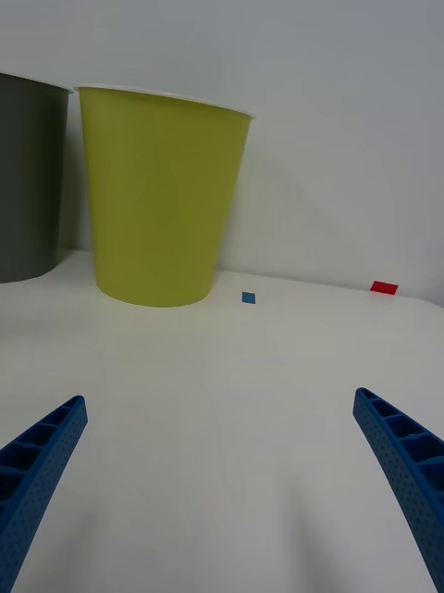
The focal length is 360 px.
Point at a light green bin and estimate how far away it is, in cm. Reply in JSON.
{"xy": [159, 200], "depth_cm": 38.3}
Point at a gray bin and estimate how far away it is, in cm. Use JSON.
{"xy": [30, 175], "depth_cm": 41.0}
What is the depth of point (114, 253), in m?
0.42
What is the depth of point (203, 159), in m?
0.37
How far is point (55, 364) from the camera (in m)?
0.31
